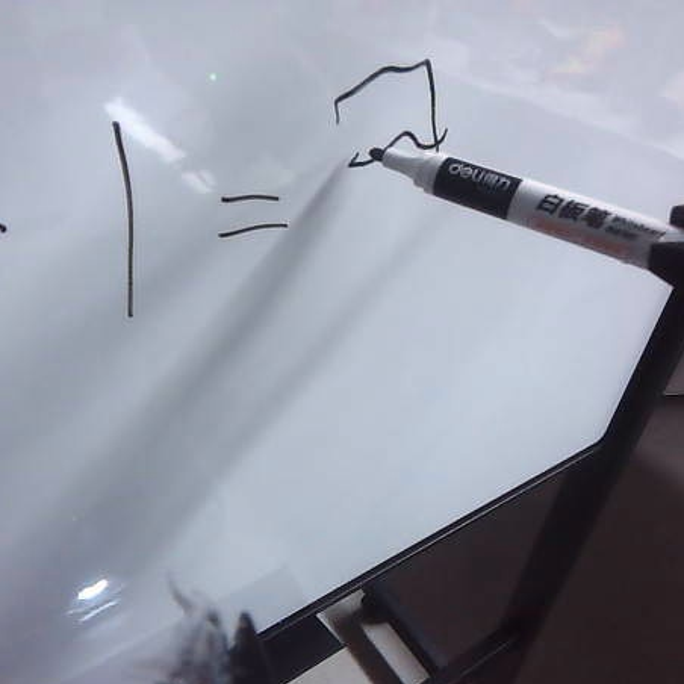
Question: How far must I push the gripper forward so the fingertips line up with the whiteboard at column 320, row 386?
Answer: 0.227 m

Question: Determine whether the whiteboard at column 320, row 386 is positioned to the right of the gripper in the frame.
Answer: Yes

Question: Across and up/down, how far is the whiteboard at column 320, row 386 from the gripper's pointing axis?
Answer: Right: 0.021 m, down: 0.095 m

